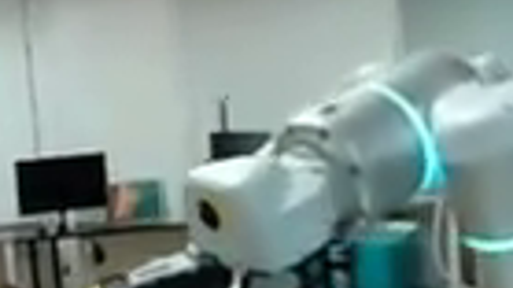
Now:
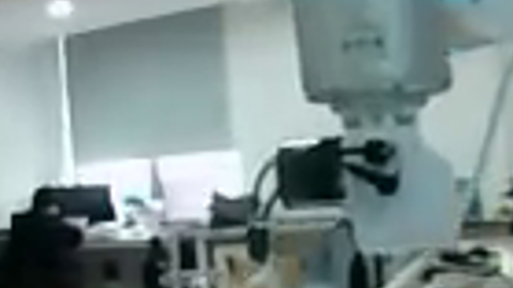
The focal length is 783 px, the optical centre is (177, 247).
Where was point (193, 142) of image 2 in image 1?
out of view
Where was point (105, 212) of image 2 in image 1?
out of view
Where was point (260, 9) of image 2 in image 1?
out of view
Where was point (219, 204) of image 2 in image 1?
out of view
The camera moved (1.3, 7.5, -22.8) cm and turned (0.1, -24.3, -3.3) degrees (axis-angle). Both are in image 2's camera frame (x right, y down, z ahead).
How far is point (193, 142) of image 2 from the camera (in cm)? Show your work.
Match in image 1: out of view, so can't triangulate
Depth by eye ≈ 571.4 cm
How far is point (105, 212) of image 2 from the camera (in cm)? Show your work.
Match in image 1: out of view, so can't triangulate
Depth by eye ≈ 594.2 cm
